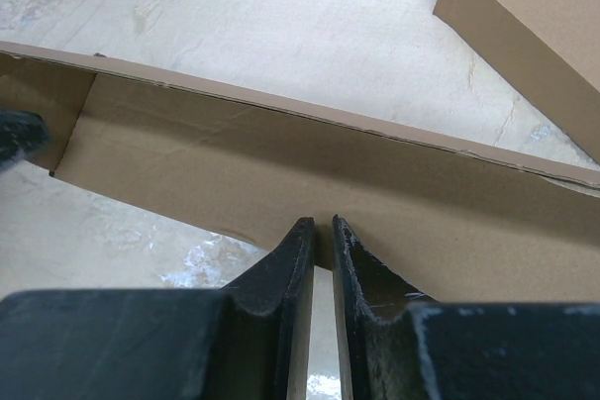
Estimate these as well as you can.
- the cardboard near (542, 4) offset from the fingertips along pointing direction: 19.9 cm
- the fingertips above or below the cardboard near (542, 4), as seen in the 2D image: below
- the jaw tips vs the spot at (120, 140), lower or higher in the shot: lower
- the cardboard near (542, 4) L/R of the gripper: right
